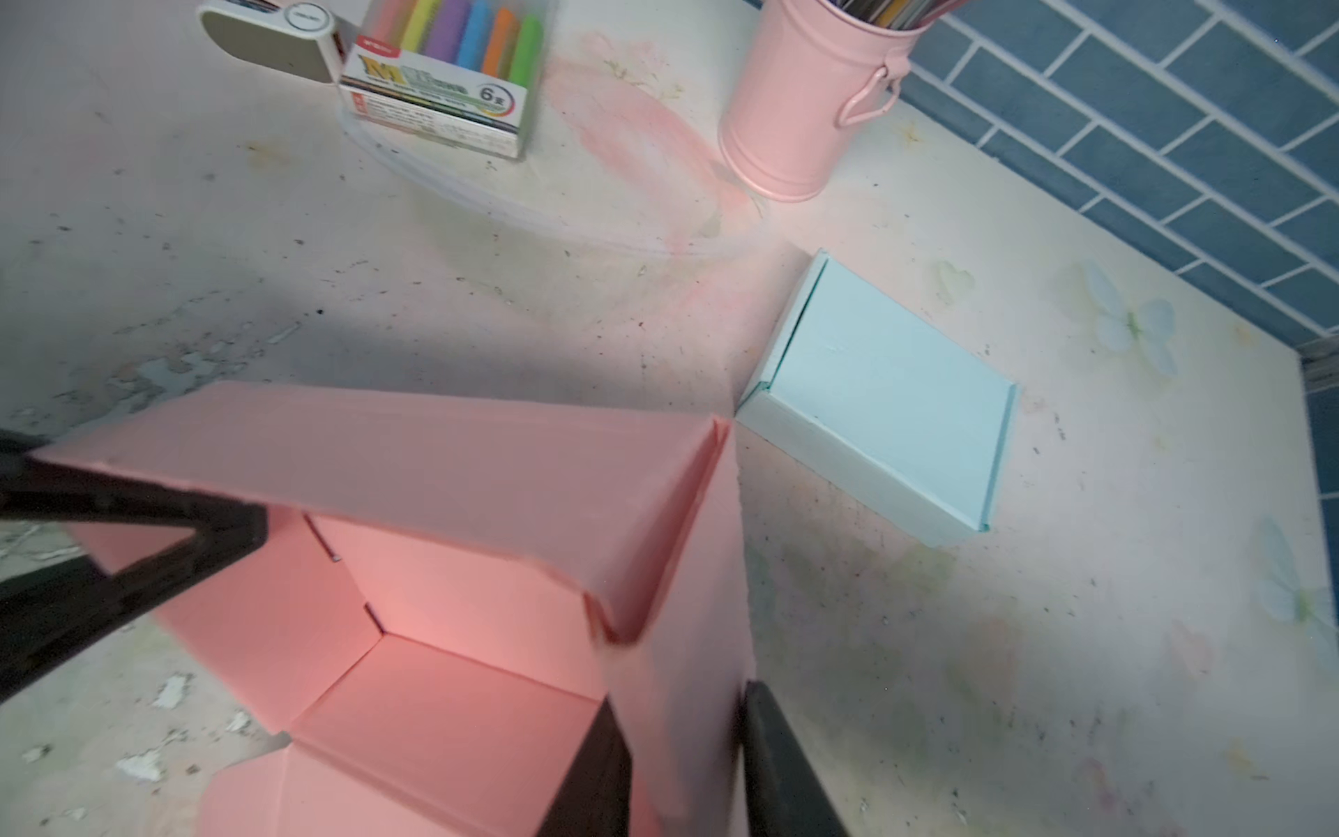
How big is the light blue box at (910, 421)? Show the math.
Actual size ≈ 15.5 cm
Edge pixels: (775, 332), (997, 479)
Apparent size = √((997 - 775)² + (479 - 332)²) = 266 px
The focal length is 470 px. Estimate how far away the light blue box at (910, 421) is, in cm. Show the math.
Depth = focal length · actual size / apparent size = 470 · 15.5 / 266 = 27.4 cm
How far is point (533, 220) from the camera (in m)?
0.298
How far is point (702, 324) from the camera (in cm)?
30.8
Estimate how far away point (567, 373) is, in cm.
27.4
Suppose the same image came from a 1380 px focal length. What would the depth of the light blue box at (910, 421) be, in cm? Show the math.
Depth = focal length · actual size / apparent size = 1380 · 15.5 / 266 = 80.4 cm
